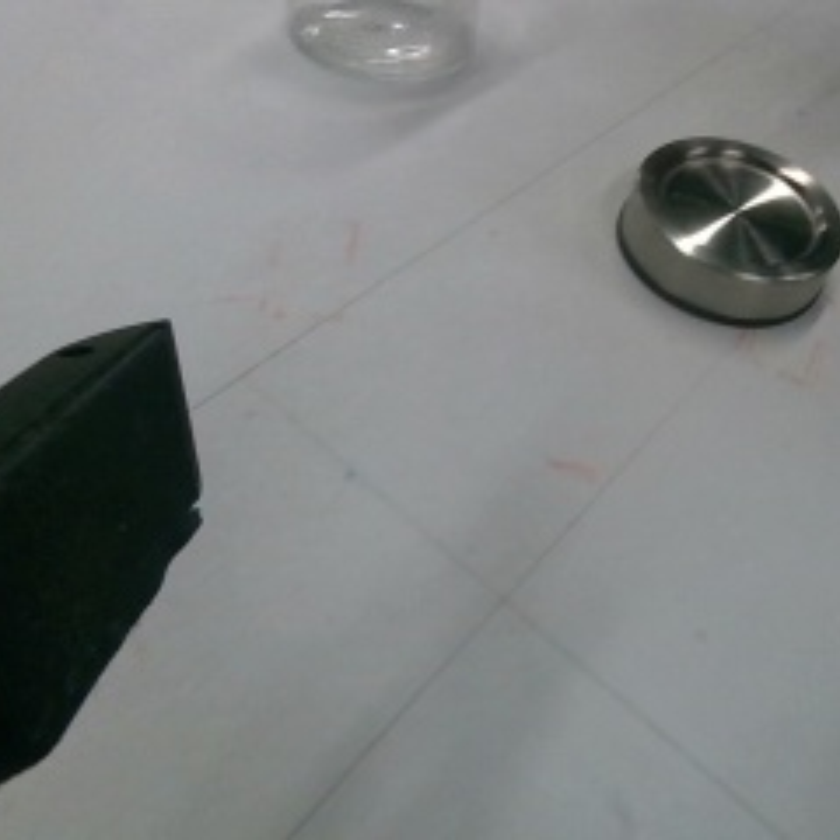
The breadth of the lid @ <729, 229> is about 2.7 inches.
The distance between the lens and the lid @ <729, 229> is 9.7 inches.
